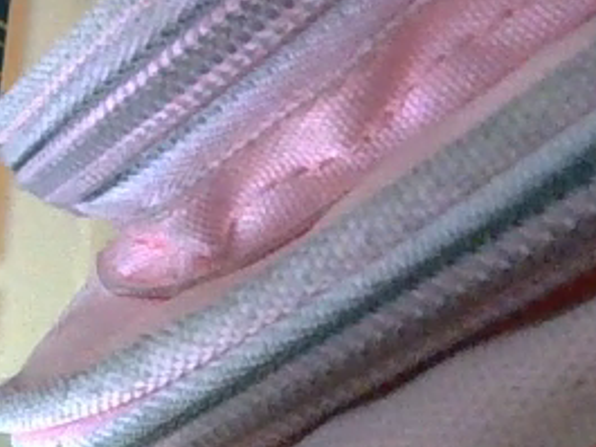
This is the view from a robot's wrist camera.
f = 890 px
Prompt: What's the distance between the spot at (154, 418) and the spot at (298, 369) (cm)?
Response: roughly 1.5 cm

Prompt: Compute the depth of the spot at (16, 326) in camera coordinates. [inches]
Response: The camera is 28.3 in from the spot at (16, 326).

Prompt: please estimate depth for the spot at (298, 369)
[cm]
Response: Close to 7.8 cm.

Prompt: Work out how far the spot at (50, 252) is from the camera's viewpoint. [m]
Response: Roughly 0.732 m.

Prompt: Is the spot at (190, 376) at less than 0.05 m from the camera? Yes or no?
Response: No.

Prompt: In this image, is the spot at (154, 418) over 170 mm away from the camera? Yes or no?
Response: No.

